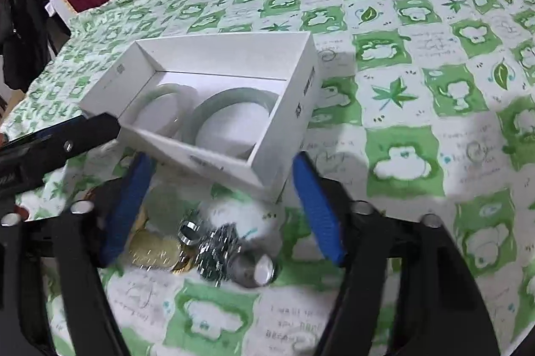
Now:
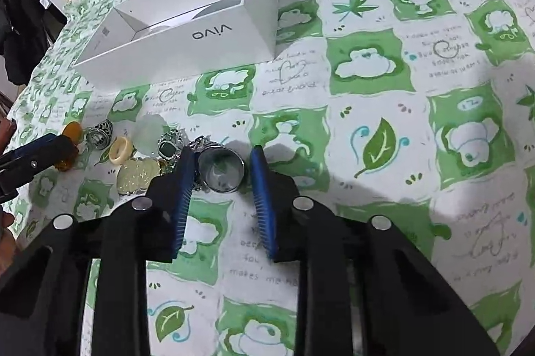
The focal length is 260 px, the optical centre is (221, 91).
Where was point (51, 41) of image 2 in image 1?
[53, 52]
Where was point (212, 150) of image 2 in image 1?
[244, 246]
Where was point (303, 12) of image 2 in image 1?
[341, 91]
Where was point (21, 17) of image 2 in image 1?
[25, 21]
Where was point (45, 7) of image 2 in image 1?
[50, 14]
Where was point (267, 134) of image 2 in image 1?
[298, 231]
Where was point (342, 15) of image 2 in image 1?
[382, 103]
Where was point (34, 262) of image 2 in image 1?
on the gripper
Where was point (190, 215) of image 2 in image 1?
[213, 301]
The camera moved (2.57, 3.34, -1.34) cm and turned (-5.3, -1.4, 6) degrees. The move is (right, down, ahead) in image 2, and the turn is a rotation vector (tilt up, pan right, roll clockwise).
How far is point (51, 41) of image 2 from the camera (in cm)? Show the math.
Match in image 1: (53, 52)
Lens distortion: too large to triangulate
Estimated depth ~ 97.9 cm
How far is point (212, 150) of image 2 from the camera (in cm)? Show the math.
Match in image 1: (244, 246)
Lens distortion: too large to triangulate
Estimated depth ~ 12.9 cm
